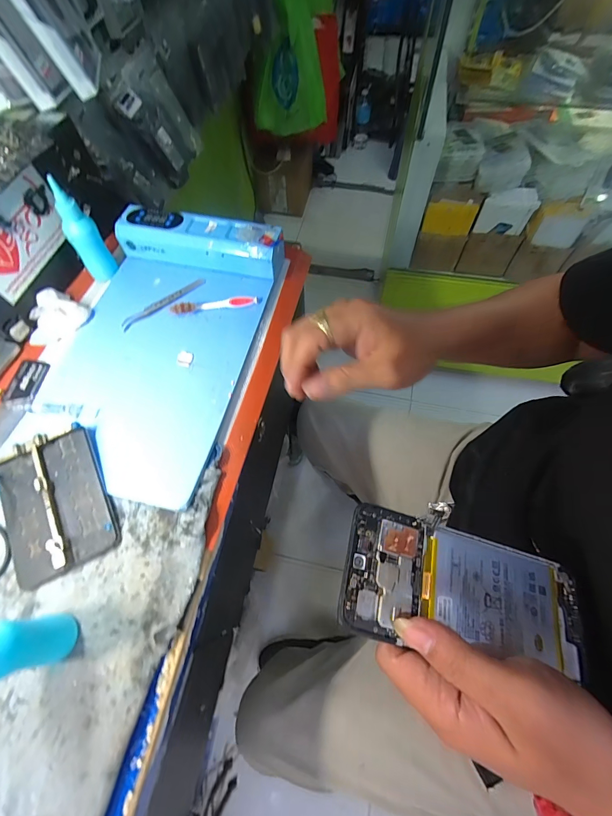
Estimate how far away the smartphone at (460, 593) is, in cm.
22.1
